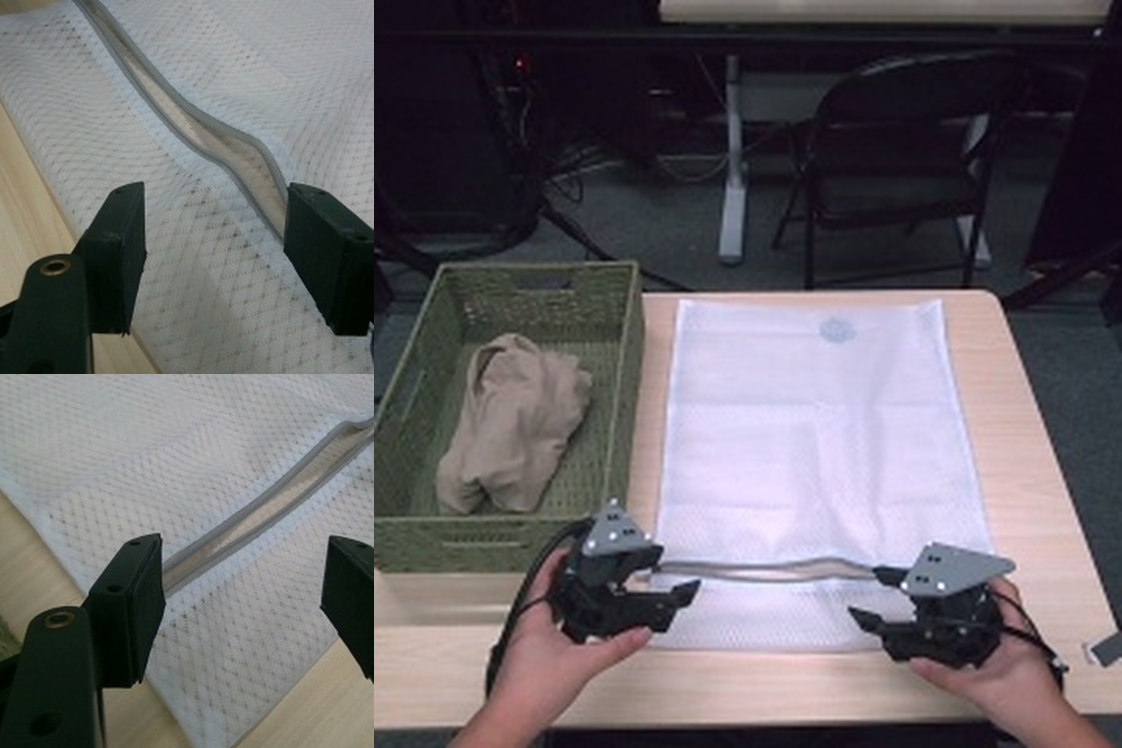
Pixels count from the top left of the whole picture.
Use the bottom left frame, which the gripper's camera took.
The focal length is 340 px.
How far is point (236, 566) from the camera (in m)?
0.198
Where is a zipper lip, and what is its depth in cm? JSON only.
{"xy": [258, 514], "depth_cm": 21.8}
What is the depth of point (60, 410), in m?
0.236
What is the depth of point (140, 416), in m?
0.242
